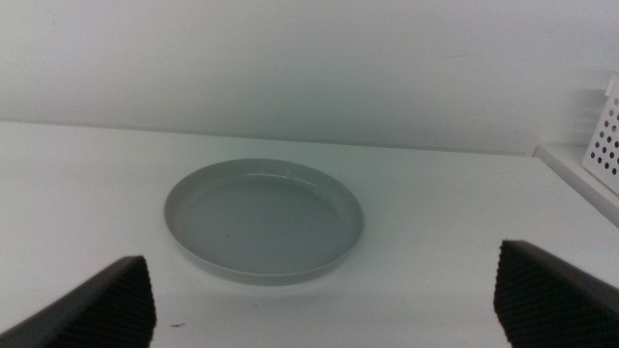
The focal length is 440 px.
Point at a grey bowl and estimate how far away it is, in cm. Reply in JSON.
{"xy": [263, 216], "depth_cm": 43.4}
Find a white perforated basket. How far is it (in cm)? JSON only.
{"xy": [601, 160], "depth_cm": 56.7}
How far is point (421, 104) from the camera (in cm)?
63.9
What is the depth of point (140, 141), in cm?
53.4
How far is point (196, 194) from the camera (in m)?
0.45
